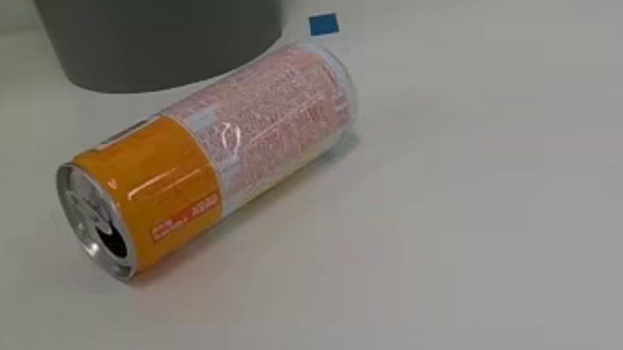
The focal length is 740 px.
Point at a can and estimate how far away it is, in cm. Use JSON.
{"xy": [131, 201], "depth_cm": 27.1}
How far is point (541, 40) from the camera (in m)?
0.416
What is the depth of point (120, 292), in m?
0.292
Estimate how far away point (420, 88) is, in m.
0.394
